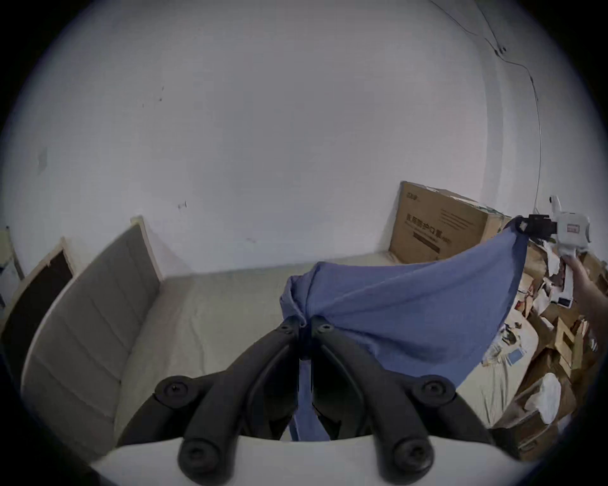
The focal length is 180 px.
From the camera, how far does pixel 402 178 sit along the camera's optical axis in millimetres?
994

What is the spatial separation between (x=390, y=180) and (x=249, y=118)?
0.859 m

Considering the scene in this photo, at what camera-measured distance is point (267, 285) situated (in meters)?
0.852

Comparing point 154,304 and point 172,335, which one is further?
point 154,304

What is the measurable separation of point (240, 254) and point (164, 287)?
1.584 ft

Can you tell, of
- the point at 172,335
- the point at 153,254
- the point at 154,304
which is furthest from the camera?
the point at 153,254

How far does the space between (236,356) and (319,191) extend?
0.829m

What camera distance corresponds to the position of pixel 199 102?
549 mm

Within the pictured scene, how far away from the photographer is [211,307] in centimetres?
69.3

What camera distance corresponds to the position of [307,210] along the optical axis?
93.4cm

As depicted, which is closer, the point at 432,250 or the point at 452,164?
the point at 432,250

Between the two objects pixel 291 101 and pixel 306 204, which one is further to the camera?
pixel 306 204

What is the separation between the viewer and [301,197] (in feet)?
2.935

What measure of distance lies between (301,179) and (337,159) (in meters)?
0.216

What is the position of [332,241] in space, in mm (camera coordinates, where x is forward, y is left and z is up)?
(1057, -170, 14)

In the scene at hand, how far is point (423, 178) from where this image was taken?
1034 mm

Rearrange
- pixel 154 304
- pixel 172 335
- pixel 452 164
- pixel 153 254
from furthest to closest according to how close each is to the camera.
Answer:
pixel 452 164
pixel 153 254
pixel 154 304
pixel 172 335

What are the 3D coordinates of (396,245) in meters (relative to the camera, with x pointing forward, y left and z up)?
(1.131, -0.633, -0.012)

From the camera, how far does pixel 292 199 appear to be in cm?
88.6

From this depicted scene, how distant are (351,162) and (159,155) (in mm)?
974

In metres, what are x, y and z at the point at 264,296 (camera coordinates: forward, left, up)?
(0.781, 0.181, -0.239)

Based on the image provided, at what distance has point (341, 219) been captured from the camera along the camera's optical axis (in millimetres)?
1010

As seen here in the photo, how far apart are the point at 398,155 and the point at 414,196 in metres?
0.269
